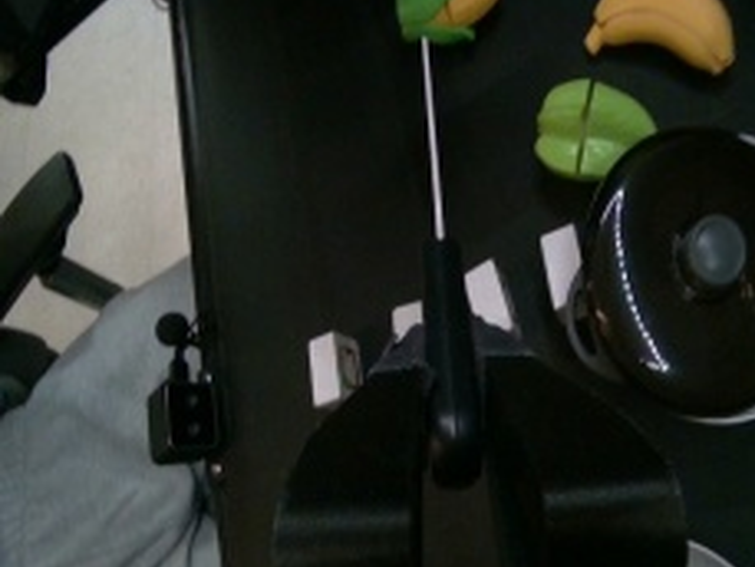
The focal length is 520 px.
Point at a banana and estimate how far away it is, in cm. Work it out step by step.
Pixel: (674, 11)
Edges: (597, 6), (731, 28)
Apparent size = √((731 − 597)² + (28 − 6)²) = 136 px
Physical size ≈ 8.1 cm
Depth = focal length × physical size ÷ apparent size = 520 × 8.1 ÷ 136 = 31.0 cm
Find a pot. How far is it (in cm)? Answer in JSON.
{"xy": [710, 281], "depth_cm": 23.4}
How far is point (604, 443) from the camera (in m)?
0.081
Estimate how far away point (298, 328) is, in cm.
41.1
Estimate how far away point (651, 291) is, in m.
0.254
